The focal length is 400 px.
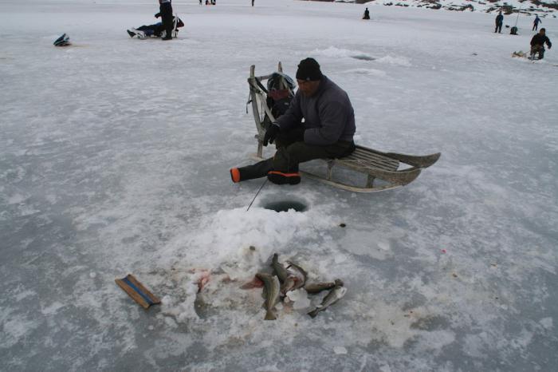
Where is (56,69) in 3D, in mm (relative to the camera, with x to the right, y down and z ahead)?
(-5771, -3004, 10234)

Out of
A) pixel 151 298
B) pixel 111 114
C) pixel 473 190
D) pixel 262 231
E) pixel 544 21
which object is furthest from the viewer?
pixel 544 21

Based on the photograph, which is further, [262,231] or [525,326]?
[262,231]

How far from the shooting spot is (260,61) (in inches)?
470

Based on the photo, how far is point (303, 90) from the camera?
4.11 metres

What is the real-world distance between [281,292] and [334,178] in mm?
2176

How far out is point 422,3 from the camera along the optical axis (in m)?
64.1

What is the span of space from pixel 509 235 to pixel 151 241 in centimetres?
327

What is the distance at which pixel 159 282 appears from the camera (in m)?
2.96

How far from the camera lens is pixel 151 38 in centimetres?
1648

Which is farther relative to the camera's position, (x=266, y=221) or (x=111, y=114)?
(x=111, y=114)

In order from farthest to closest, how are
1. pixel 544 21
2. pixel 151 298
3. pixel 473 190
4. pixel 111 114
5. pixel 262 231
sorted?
pixel 544 21 → pixel 111 114 → pixel 473 190 → pixel 262 231 → pixel 151 298

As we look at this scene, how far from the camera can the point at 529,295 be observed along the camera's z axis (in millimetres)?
2955

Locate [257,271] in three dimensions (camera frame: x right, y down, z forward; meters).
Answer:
(-0.17, 0.66, 3.09)

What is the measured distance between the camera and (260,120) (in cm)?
543

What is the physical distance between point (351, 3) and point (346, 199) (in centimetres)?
7258

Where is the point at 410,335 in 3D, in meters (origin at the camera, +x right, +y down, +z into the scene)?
(0.86, 0.97, 2.57)

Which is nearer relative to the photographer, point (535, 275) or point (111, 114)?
point (535, 275)

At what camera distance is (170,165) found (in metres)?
4.93

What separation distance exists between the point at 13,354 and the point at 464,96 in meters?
9.17

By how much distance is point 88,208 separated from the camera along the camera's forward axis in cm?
392

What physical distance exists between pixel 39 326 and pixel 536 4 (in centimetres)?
7705

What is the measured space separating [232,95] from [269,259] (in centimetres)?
567
